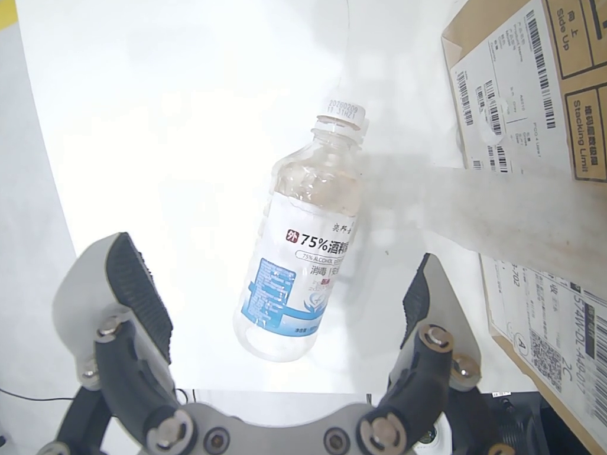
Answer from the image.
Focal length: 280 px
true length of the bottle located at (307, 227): 17 centimetres
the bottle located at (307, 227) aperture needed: 6 centimetres
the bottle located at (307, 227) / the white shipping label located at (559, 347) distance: 15 centimetres
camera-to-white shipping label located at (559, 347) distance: 14 centimetres
